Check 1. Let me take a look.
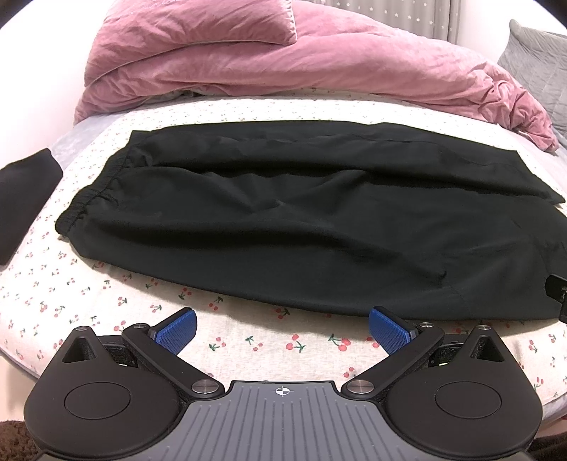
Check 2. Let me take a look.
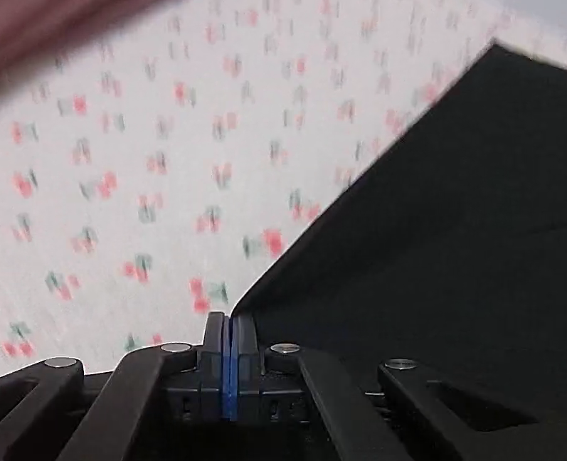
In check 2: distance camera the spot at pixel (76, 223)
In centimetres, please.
approximately 21.4 centimetres
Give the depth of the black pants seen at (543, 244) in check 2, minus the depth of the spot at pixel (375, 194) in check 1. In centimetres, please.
-8.3 centimetres
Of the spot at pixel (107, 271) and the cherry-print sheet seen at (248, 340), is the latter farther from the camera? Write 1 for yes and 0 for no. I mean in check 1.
0
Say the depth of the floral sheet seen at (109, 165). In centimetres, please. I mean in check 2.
approximately 23.8 centimetres
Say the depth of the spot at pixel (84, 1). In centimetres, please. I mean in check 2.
approximately 30.4 centimetres
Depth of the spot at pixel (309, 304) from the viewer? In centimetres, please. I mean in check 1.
approximately 20.0 centimetres
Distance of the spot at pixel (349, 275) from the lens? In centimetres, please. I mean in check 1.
approximately 22.0 centimetres
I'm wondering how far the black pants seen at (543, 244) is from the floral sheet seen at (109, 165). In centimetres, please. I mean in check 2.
approximately 20.3 centimetres
